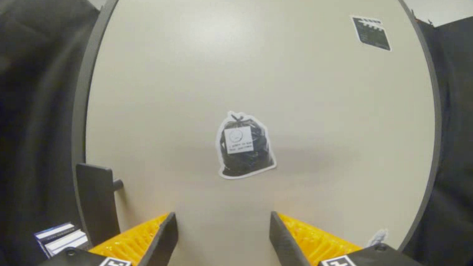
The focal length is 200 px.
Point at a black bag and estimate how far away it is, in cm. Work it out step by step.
Pixel: (242, 162)
Opposite edges: (220, 146), (268, 143)
Size in the image = sqrt((268 - 220)^2 + (146 - 143)^2) = 48 px
Actual size: about 3.2 cm
Distance = focal length * actual size / size in the image = 200 * 3.2 / 48 = 13.3 cm
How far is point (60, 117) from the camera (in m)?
0.500
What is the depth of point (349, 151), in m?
0.126
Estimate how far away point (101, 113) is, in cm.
14.2
